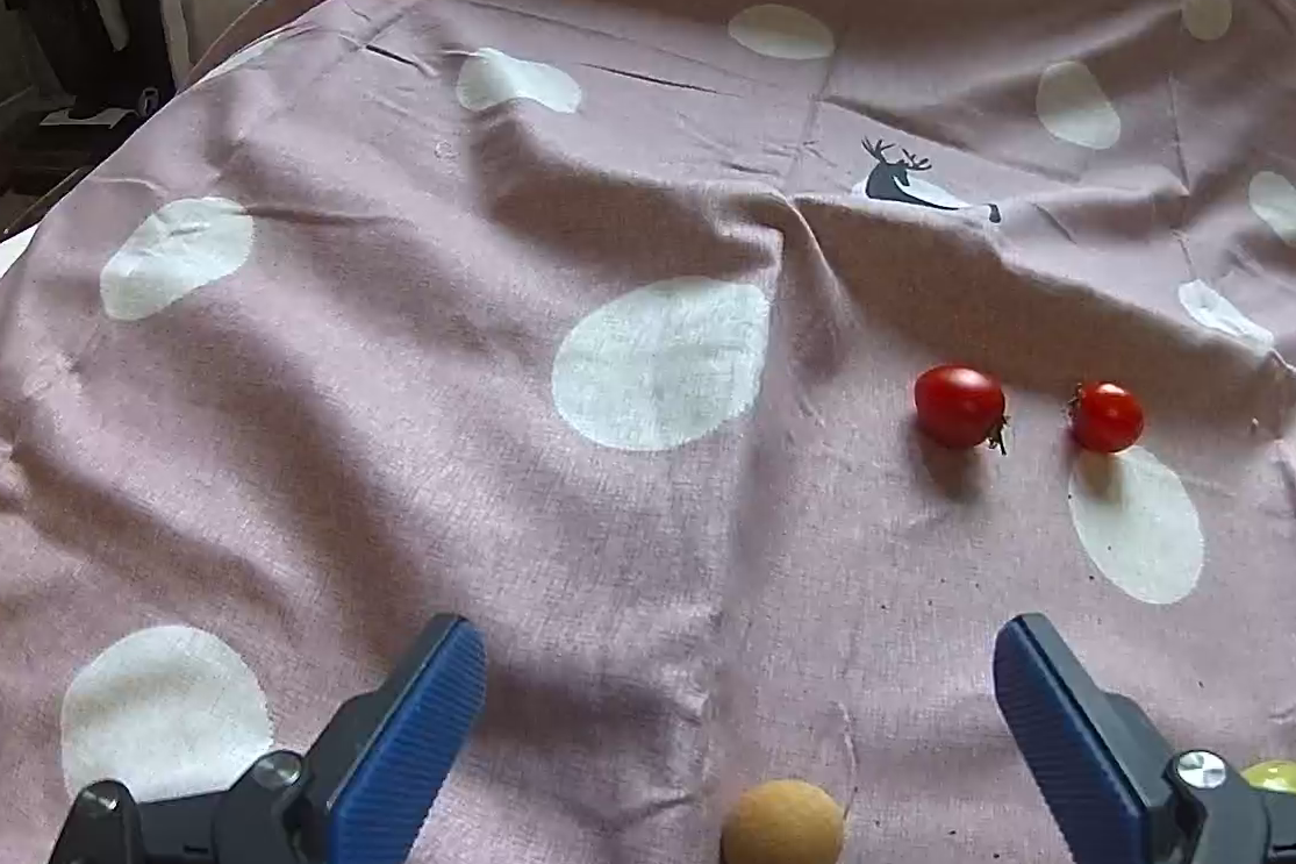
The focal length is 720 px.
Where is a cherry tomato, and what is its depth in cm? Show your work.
Location: (957, 402)
Endpoints: (915, 403), (1004, 410)
Apparent size = √((1004 − 915)² + (410 − 403)²) = 89 px
Actual size ≈ 2.9 cm
Distance from the camera = focal length × actual size ÷ apparent size = 720 × 2.9 ÷ 89 = 23.5 cm
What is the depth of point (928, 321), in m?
0.257
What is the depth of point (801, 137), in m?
0.327
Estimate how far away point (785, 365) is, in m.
0.220
